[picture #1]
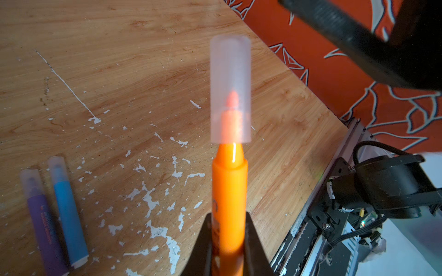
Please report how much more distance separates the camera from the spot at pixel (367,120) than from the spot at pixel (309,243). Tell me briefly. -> About 22.9 cm further away.
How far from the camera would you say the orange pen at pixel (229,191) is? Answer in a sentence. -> It's about 6.0 cm away.
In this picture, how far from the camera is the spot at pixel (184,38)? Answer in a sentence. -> It's roughly 42.6 cm from the lens.
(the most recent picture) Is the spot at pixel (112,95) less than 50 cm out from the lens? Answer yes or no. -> yes
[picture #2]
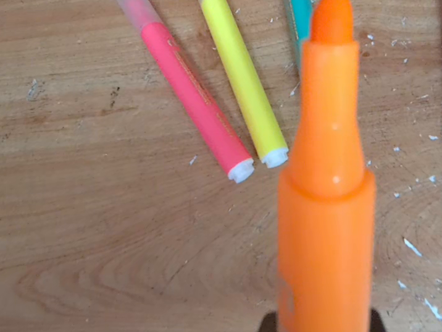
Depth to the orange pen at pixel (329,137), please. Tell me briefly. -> Close to 5.6 cm.
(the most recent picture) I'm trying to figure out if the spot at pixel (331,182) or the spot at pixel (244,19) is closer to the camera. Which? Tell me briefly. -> The spot at pixel (331,182), by the look of it.
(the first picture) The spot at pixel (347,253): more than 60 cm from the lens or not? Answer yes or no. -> no
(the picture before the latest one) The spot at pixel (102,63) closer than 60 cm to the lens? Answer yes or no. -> yes
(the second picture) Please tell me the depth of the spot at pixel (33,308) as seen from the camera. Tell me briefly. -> About 25.0 cm.
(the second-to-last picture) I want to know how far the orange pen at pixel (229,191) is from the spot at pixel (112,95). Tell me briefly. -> Roughly 32.2 cm in a straight line.
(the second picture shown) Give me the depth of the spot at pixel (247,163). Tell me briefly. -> Around 22.0 cm.
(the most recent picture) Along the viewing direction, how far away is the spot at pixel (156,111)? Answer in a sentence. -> The spot at pixel (156,111) sits about 24.8 cm away.
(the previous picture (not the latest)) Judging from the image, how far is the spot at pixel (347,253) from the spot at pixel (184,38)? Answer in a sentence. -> It's about 58.8 cm.
